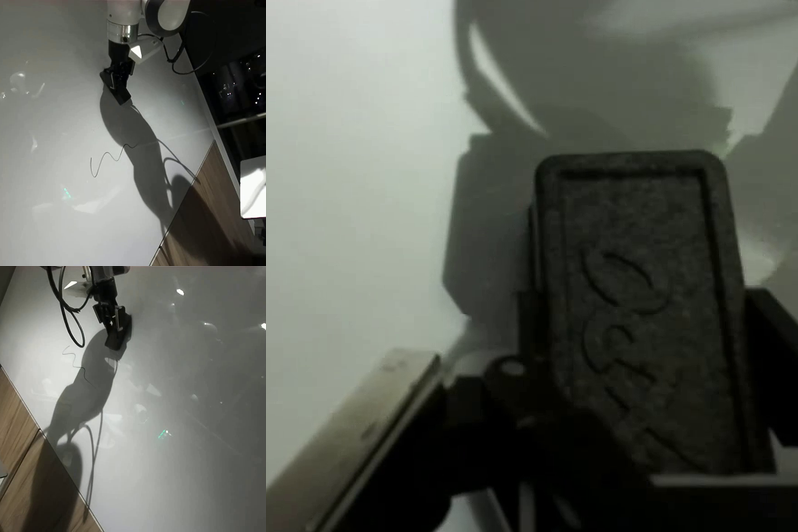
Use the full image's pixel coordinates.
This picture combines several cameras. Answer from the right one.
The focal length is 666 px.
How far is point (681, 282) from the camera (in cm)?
14.8
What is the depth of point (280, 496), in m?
0.090
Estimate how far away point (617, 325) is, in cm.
14.4
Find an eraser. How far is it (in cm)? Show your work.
Pixel: (639, 236)
Edges: (531, 335), (743, 299)
Apparent size = √((743 - 531)² + (335 - 299)²) = 215 px
True size ≈ 4.7 cm
Distance from the camera = focal length × true size / apparent size = 666 × 4.7 / 215 = 14.6 cm
